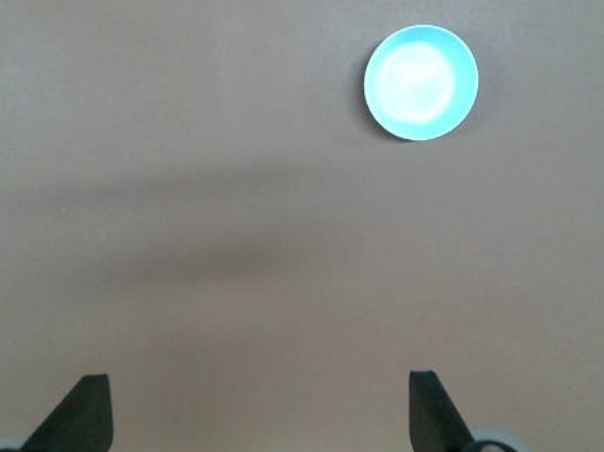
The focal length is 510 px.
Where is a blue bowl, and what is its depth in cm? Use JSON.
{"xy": [419, 79], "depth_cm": 56.9}
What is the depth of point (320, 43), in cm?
57.3
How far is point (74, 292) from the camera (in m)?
0.653
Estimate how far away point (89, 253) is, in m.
0.641
